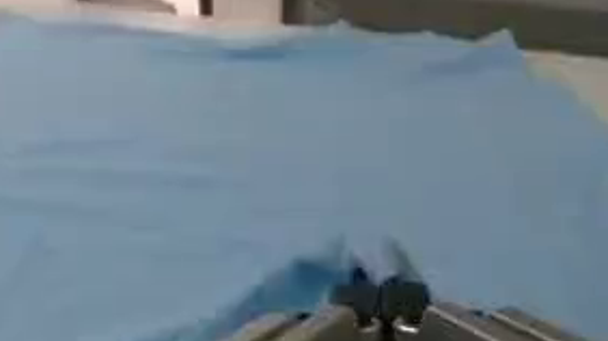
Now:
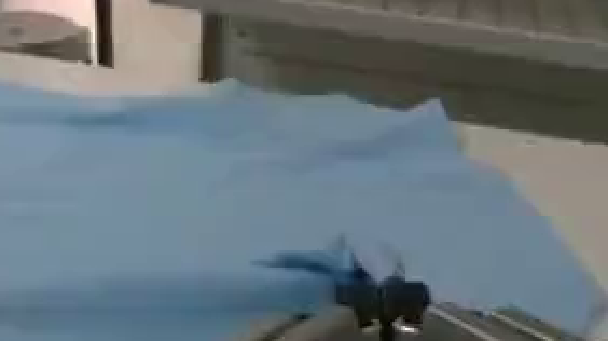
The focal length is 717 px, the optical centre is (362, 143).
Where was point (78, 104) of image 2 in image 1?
[227, 44]
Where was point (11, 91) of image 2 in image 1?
[174, 37]
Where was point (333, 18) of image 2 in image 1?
out of view
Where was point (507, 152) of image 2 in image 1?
[564, 69]
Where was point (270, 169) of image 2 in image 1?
[380, 83]
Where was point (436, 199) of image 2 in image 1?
[509, 100]
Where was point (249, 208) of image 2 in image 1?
[369, 107]
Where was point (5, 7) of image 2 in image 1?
out of view
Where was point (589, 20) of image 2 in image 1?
out of view
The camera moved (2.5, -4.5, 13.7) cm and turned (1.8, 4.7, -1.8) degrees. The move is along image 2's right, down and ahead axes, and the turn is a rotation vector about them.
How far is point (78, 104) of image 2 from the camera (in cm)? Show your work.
In image 1: (227, 44)
Lens distortion: small
Without the rotation = (227, 44) rotated by (-1.8, -4.7, 1.8) degrees = (169, 60)
Disparity in x = 169 - 78 = 91 px
Pixels from centre = 169 - 362 = -193 px
Depth = (focal length · move right - pixels from centre · move ahead) / disparity = (717 · 2.5 - (-193) · 13.7) / 91 = (1792.5 - (-2644.1)) / 91 = 4436.6 / 91 = 48.8 cm
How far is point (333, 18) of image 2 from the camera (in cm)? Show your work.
In image 1: out of view, so can't triangulate
Estimated depth ≈ 104.7 cm
